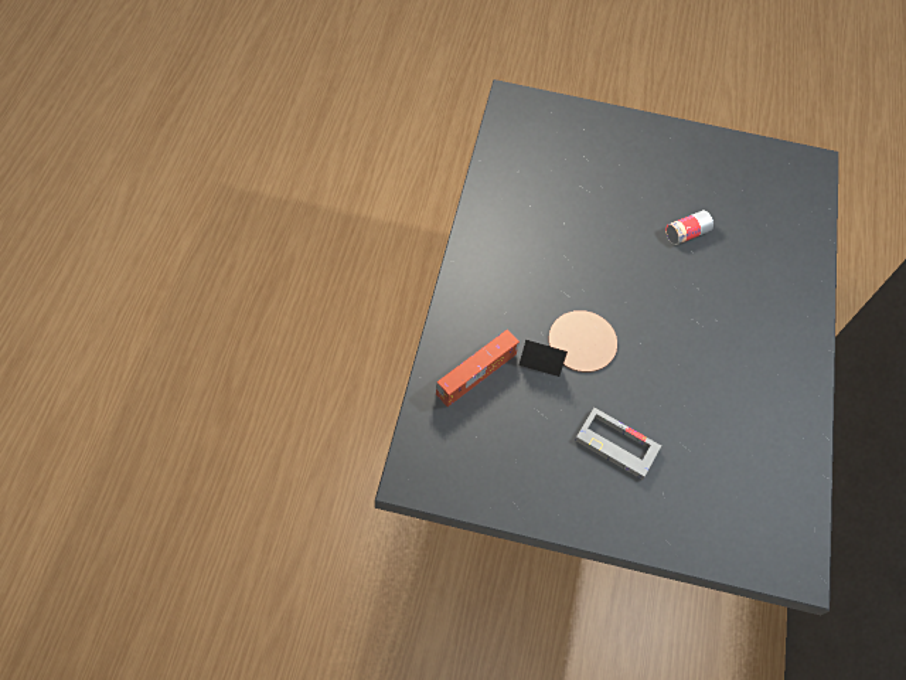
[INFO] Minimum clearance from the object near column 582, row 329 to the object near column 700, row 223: 6.8 inches
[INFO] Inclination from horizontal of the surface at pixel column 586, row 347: 0°
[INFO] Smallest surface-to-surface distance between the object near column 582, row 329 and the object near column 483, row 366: 1.9 inches
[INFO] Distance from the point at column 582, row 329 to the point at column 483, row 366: 6.6 inches
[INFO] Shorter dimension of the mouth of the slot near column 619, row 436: 1.0 inches
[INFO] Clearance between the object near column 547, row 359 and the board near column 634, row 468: 2.5 inches
